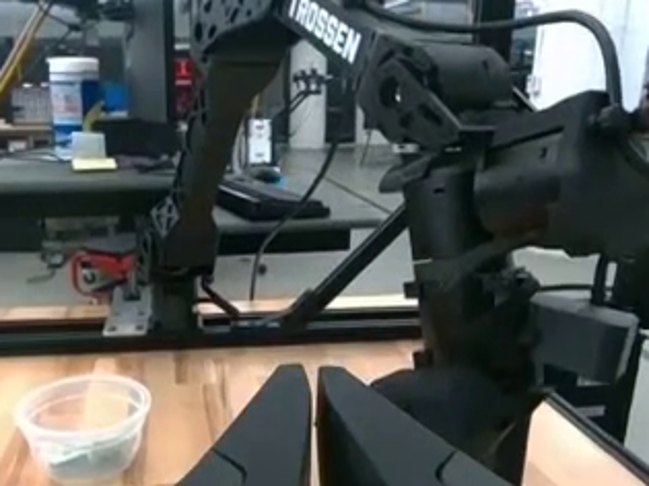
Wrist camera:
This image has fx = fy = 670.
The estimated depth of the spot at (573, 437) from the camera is 59.3 cm.
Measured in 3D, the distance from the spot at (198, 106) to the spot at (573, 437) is 45.1 cm.
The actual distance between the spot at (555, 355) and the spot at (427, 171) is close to 11.6 cm.
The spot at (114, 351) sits 72.9 cm from the camera.
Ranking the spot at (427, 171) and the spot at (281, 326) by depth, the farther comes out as the spot at (281, 326).
